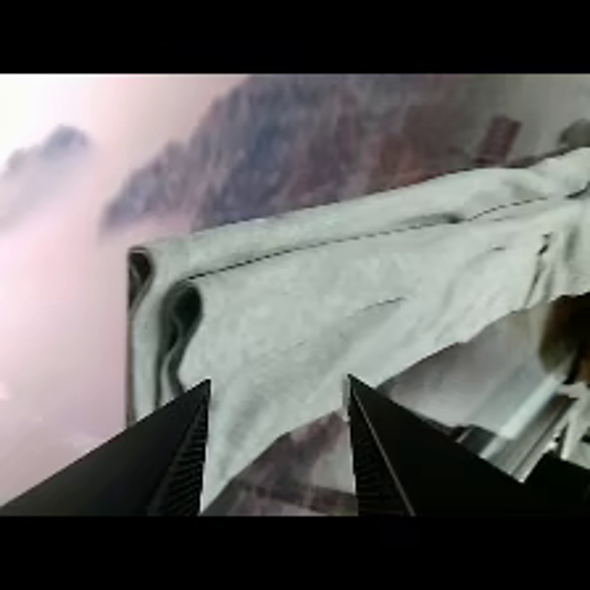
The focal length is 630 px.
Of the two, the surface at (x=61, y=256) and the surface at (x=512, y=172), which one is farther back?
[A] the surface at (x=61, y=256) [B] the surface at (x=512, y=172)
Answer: B
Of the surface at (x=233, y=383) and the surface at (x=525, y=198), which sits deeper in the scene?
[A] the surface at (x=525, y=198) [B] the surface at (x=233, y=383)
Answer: A
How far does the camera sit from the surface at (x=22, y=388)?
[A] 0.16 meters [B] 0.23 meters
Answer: B
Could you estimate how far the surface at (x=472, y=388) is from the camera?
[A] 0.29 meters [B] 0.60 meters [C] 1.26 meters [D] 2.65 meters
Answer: B
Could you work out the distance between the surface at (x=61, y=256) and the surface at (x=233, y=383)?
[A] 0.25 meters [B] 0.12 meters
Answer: B
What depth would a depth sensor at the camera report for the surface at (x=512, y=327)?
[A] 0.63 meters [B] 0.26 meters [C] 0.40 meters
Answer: A
